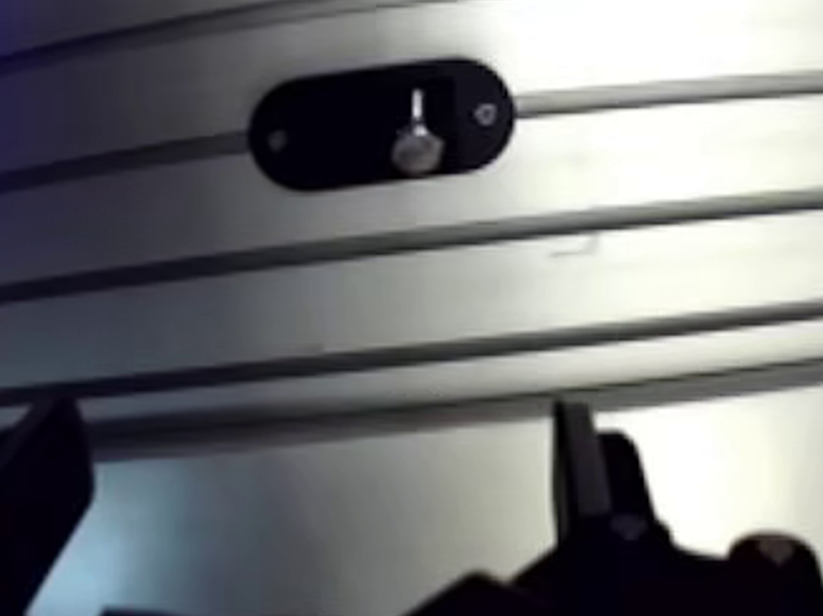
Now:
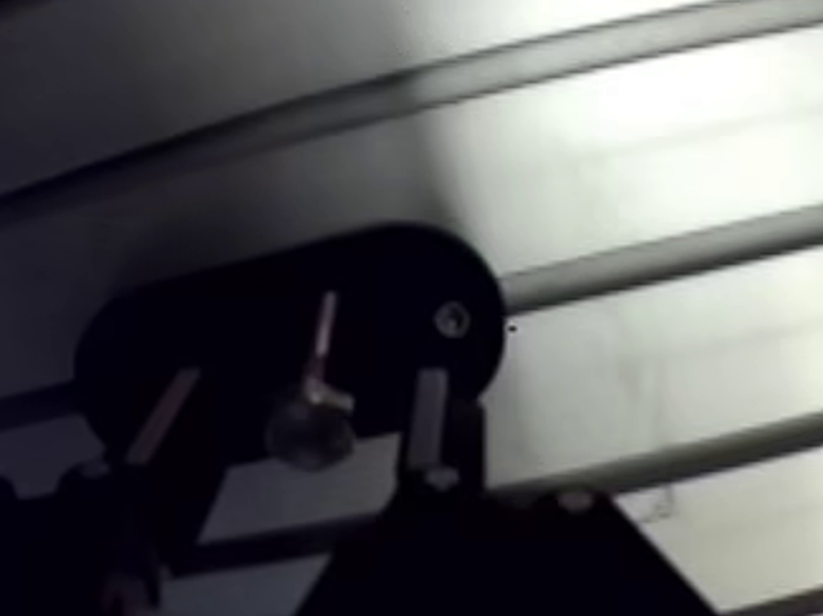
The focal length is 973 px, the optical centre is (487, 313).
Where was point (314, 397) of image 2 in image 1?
[421, 133]
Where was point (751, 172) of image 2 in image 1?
[665, 56]
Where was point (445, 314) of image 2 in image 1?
[481, 111]
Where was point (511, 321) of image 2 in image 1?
[517, 122]
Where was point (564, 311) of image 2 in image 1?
[549, 121]
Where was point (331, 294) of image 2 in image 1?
[418, 90]
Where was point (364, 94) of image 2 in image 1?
out of view
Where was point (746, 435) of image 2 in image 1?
[647, 212]
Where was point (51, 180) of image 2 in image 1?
[246, 8]
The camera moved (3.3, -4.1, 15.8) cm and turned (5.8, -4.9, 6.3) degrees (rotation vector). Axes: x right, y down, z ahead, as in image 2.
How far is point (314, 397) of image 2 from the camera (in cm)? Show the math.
Match in image 1: (421, 133)
Lens distortion: small
With the camera's turn undone = (421, 133) rotated by (-5.8, 4.9, -6.3) degrees = (491, 237)
Shift in x = 491 - 314 = 177 px
Pixels from centre = 491 - 487 = 4 px
Depth = (focal length * move right - pixels from centre * move ahead) / shift = (973 * 3.3 - 4 * 15.8) / 177 = (3210.9 - 63.2) / 177 = 3147.7 / 177 = 17.8 cm
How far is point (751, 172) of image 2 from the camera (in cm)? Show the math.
Match in image 1: (665, 56)
Lens distortion: too large to triangulate
Estimated depth ≈ 21.0 cm
